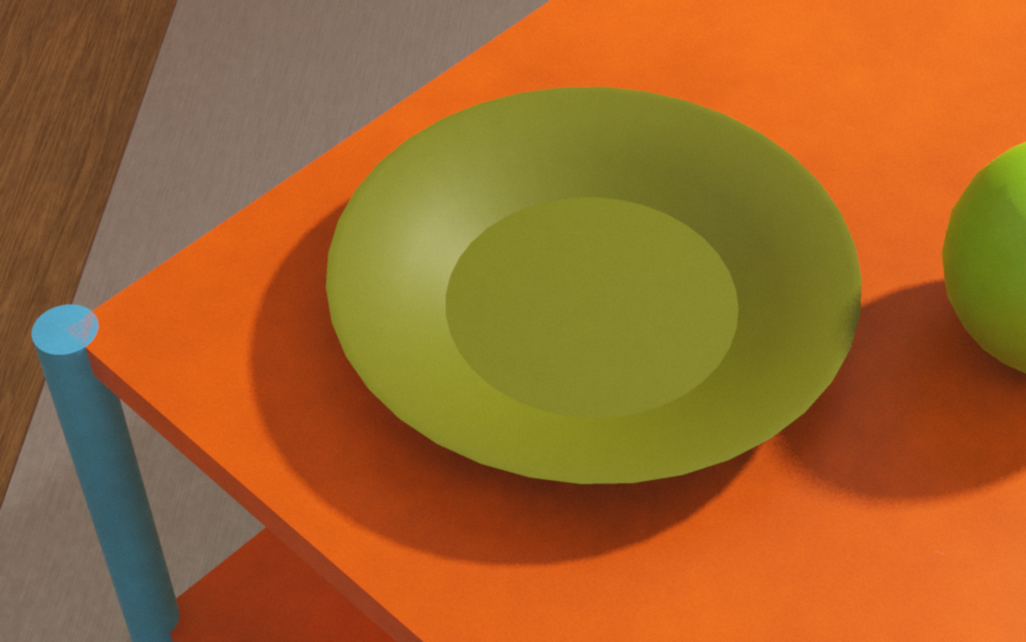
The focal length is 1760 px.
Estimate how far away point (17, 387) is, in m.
1.801
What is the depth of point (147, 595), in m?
0.626
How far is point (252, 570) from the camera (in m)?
0.667
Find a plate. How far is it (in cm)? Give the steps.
Position in the image: (594, 285)
Opposite edges: (326, 285), (861, 285)
Apparent span = 861 - 326 = 535 px
Physical span ≈ 15.6 cm
Depth = focal length * physical span / apparent span = 1760 * 15.6 / 535 = 51.3 cm
